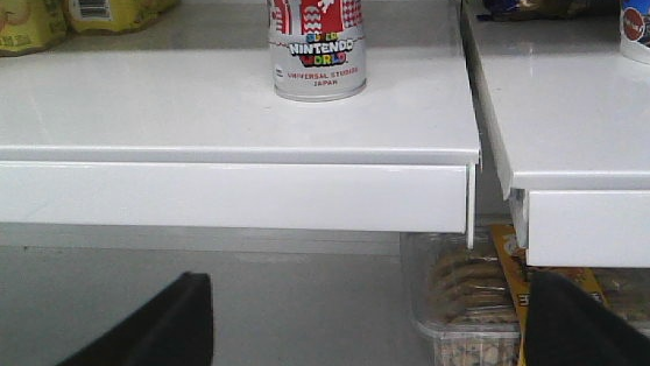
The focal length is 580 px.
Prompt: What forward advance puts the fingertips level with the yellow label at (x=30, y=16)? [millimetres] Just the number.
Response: 318

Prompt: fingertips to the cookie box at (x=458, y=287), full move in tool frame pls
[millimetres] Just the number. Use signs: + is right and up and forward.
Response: [80, -201, 325]

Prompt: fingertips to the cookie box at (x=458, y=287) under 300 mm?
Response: No

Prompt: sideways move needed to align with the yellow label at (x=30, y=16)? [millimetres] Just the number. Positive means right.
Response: -233

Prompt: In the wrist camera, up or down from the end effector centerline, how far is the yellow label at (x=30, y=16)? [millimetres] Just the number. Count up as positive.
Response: 26

